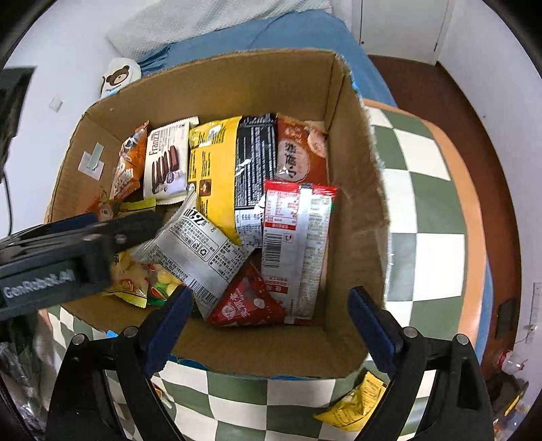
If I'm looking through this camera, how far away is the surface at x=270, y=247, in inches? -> 7.0
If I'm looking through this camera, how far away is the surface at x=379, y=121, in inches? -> 9.0
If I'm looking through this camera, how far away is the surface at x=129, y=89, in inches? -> 6.3
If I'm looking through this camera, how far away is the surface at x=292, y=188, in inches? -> 6.7
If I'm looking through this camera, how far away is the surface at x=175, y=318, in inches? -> 3.4
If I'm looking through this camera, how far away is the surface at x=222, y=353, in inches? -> 4.5
